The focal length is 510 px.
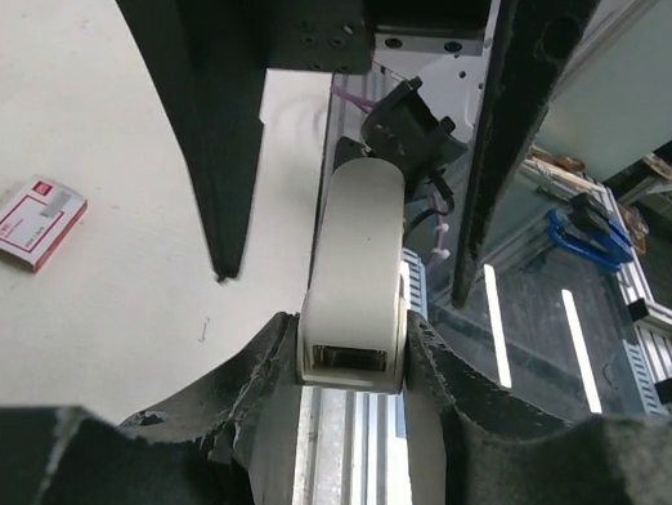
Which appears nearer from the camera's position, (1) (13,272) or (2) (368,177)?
(2) (368,177)

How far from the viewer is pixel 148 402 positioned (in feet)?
1.080

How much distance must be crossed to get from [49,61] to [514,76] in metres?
0.458

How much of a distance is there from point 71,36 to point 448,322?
0.466 m

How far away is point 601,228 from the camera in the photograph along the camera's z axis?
704 millimetres

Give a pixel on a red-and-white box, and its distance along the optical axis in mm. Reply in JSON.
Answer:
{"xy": [30, 220], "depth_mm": 344}

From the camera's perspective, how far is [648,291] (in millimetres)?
763

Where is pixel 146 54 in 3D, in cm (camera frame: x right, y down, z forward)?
(-4.8, -5.0, 13.0)

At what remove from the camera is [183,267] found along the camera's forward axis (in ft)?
1.305

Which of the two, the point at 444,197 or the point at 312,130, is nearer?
the point at 444,197

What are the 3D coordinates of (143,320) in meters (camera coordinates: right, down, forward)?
(-0.136, 0.048, 0.358)

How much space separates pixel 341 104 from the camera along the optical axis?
2.082 feet

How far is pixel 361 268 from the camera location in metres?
0.126

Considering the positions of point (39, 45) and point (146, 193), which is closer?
point (146, 193)

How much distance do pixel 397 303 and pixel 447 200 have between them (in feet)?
1.140

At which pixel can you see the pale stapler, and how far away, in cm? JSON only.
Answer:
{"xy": [354, 250], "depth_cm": 13.0}

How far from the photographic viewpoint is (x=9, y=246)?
0.328 m

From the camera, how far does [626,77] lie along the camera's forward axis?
0.738 metres

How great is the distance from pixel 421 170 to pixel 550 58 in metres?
0.322
